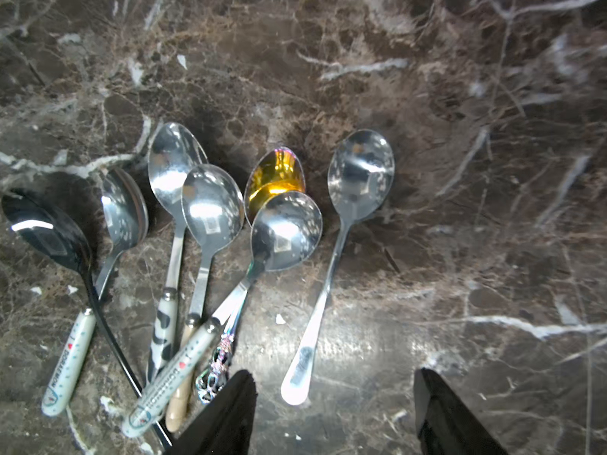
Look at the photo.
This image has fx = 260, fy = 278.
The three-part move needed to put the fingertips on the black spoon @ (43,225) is 172 mm left, 25 mm up and 73 mm forward.
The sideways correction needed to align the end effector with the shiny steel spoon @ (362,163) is 16 mm right.
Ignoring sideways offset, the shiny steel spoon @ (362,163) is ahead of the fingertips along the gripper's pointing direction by 81 mm.
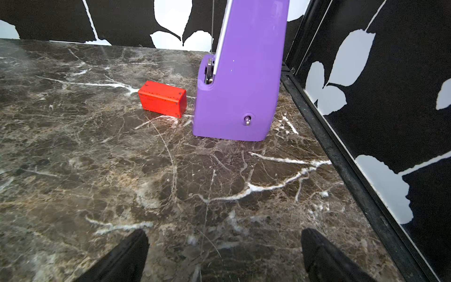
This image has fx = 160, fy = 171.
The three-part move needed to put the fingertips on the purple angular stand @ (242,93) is 19 mm right, 57 mm up and 118 mm forward.
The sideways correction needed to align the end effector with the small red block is 83 mm left.
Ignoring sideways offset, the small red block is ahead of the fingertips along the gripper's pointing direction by 154 mm.
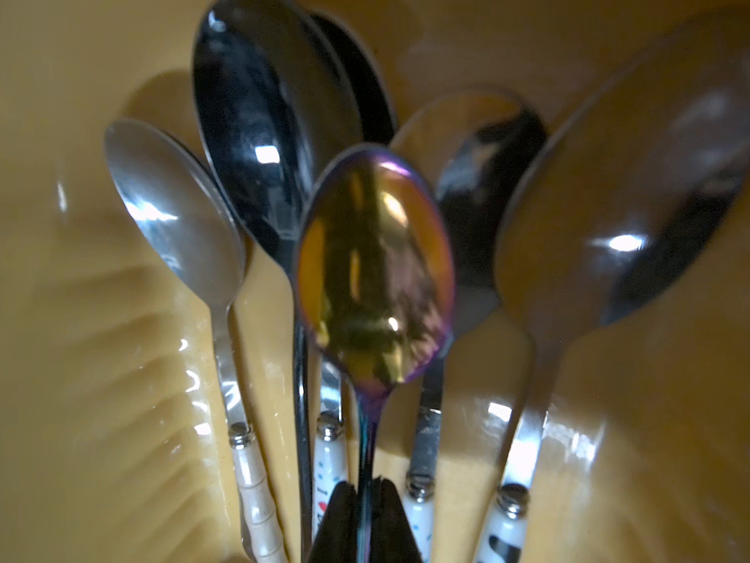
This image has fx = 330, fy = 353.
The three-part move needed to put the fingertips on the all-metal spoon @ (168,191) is 47 mm left, 74 mm up and 21 mm forward.
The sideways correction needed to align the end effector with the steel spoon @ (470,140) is 19 mm right.
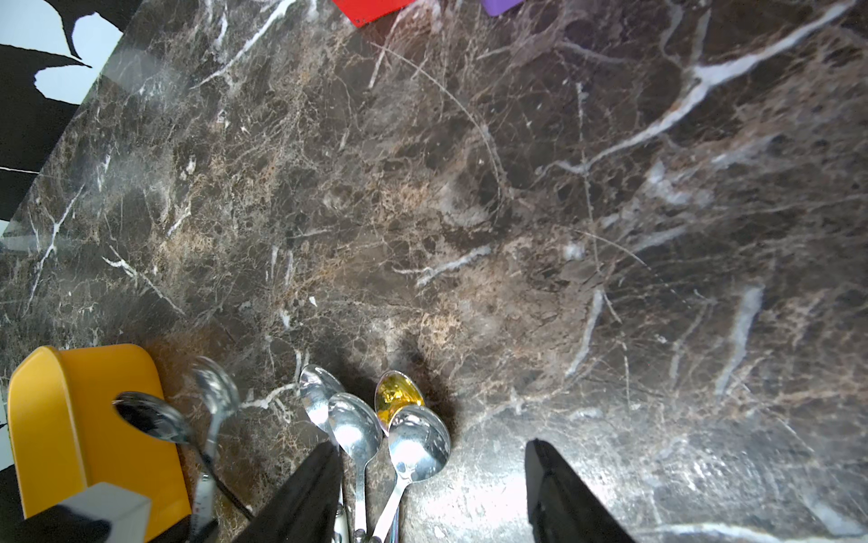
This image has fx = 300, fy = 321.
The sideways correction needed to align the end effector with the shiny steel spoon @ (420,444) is 6 mm left.
